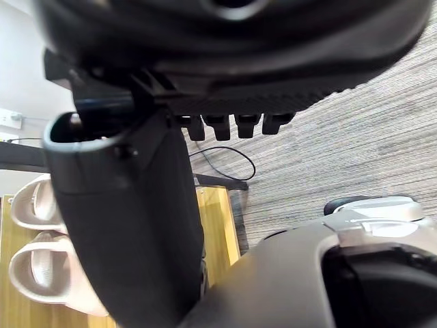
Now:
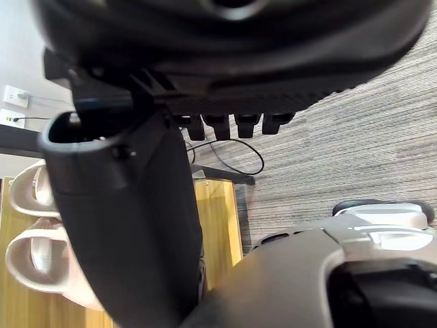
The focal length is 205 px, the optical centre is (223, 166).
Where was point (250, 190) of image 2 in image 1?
[244, 195]
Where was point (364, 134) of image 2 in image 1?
[347, 135]
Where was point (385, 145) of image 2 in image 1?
[367, 144]
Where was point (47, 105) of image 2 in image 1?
[40, 125]
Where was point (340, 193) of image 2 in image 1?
[329, 192]
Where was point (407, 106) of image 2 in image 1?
[383, 106]
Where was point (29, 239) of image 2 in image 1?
[30, 253]
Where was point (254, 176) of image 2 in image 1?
[247, 182]
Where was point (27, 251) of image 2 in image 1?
[28, 265]
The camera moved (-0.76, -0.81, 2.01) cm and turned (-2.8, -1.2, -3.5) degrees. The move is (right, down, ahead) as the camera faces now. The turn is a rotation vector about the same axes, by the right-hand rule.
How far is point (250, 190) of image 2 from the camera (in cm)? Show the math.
In image 1: (244, 195)
Lens distortion: small
With the camera's turn undone = (244, 195) rotated by (2.8, 1.2, 3.5) degrees = (247, 186)
Disparity in y = 186 - 190 = -4 px, too small to triangulate
Depth: about 65.7 cm
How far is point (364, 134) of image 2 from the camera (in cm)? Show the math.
In image 1: (347, 135)
Lens distortion: small
With the camera's turn undone = (347, 135) rotated by (2.8, 1.2, 3.5) degrees = (356, 132)
Disparity in x = 356 - 364 = -8 px, too small to triangulate
Depth: about 50.0 cm
